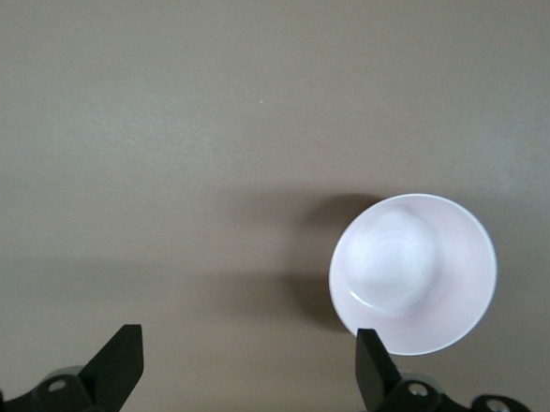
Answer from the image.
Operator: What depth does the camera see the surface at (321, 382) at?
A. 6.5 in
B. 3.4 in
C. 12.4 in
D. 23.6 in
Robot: C.
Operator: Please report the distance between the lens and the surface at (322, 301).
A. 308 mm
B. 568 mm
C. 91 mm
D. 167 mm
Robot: A.
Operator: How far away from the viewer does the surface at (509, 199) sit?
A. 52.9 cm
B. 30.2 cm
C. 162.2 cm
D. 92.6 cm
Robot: B.
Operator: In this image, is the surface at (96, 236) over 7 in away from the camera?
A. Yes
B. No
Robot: A.
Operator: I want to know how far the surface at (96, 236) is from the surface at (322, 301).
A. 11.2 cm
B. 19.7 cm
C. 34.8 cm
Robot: B.
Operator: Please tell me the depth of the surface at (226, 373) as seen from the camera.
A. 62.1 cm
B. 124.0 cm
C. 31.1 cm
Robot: C.
